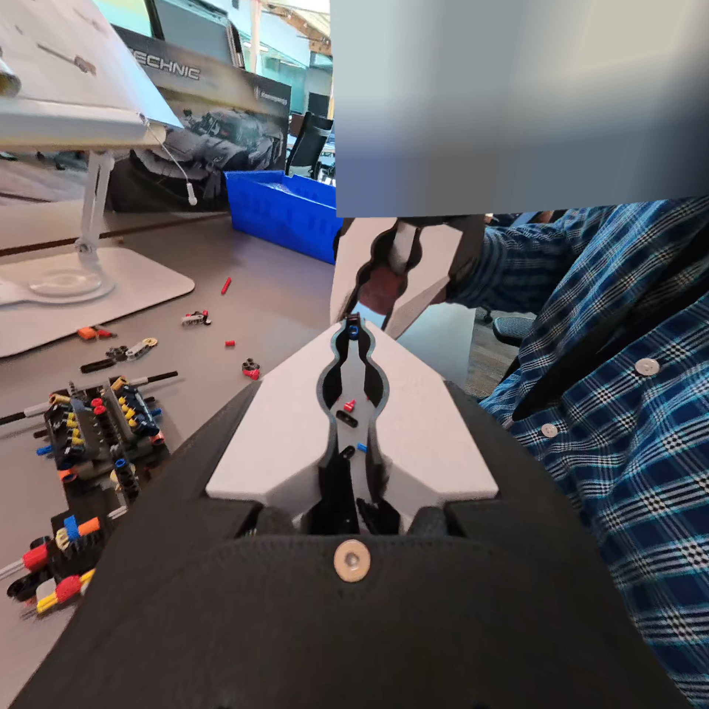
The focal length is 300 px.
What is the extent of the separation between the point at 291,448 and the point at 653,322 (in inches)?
8.91

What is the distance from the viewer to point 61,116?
0.790 feet

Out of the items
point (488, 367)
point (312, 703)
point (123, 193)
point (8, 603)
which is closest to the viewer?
point (312, 703)

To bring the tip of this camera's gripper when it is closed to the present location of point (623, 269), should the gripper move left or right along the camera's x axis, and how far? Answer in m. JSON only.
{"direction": "right", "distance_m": 0.185}

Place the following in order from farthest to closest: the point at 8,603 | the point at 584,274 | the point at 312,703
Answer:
the point at 584,274, the point at 8,603, the point at 312,703

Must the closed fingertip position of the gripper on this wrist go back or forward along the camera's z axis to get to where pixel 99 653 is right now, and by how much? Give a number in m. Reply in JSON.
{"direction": "back", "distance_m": 0.112}

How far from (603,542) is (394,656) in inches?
7.19

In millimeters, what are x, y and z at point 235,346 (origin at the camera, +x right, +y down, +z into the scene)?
(-134, -9, 335)

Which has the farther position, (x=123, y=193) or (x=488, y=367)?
(x=488, y=367)

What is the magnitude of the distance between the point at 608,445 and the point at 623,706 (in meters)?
0.188

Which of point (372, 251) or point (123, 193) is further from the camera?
point (123, 193)

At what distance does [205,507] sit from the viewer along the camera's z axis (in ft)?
0.199

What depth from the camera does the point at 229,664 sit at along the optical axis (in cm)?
3.9

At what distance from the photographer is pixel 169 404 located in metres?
0.256

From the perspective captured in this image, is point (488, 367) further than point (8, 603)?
Yes

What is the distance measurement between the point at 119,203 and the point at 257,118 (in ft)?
1.097

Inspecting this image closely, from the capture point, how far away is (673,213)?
0.184 meters

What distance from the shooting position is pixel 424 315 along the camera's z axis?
506mm

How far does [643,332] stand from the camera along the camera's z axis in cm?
18.2

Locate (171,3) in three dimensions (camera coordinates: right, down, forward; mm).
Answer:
(-389, -748, 634)

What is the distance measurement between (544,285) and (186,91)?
26.65 inches

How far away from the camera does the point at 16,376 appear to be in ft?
0.802

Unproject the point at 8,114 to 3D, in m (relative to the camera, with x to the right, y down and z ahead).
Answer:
(-0.242, -0.168, 0.208)

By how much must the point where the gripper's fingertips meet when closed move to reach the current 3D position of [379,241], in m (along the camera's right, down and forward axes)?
(0.016, -0.057, 0.040)

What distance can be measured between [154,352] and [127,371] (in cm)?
3.3

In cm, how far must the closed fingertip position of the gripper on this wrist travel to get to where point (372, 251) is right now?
5.8

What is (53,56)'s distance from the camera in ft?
0.879
